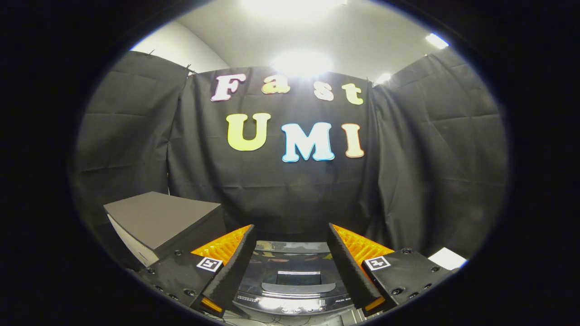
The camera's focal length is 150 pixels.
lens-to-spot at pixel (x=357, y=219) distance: 1.075 m
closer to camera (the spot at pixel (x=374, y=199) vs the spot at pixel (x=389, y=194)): The spot at pixel (x=389, y=194)
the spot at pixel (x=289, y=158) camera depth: 1.003 m
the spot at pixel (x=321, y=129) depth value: 1.030 m
